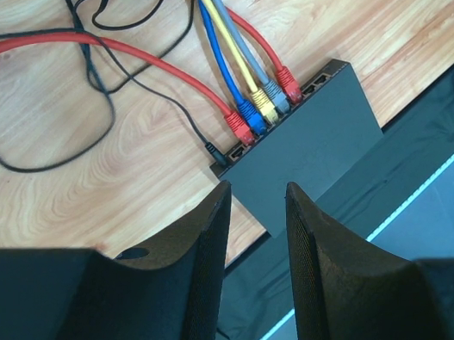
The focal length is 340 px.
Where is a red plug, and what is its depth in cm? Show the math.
Pixel: (289, 84)
Opposite edges: (279, 69), (300, 101)
Size in the image = √((300 − 279)² + (101 − 69)²) = 38 px
Actual size ≈ 3.4 cm
Depth = focal length × actual size ÷ size in the image = 340 × 3.4 ÷ 38 = 30.4 cm
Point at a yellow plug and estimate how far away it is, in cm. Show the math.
Pixel: (260, 99)
Opposite edges: (255, 92), (276, 122)
Size in the image = √((276 − 255)² + (122 − 92)²) = 37 px
Actual size ≈ 3.3 cm
Depth = focal length × actual size ÷ size in the image = 340 × 3.3 ÷ 37 = 30.3 cm
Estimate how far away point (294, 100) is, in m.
0.301
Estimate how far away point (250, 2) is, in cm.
27.2
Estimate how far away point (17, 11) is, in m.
0.210
